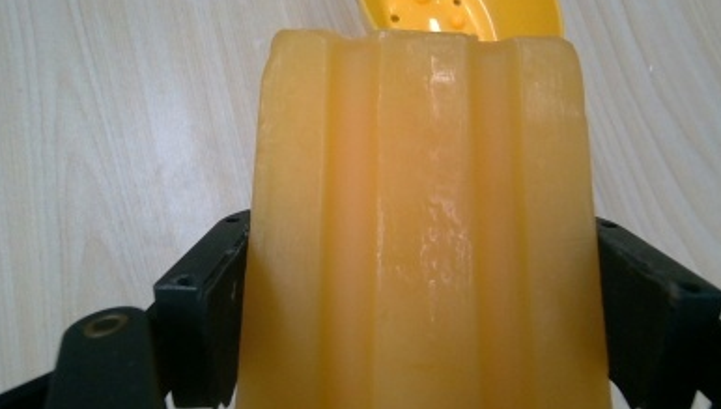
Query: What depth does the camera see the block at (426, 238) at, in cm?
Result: ~7.7 centimeters
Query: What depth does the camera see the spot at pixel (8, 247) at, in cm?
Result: ~19.2 centimeters
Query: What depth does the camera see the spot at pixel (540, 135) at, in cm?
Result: ~8.1 centimeters
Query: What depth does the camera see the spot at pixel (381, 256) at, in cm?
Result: ~7.7 centimeters
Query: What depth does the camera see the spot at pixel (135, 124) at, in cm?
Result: ~20.5 centimeters
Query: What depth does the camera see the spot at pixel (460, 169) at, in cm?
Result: ~7.9 centimeters
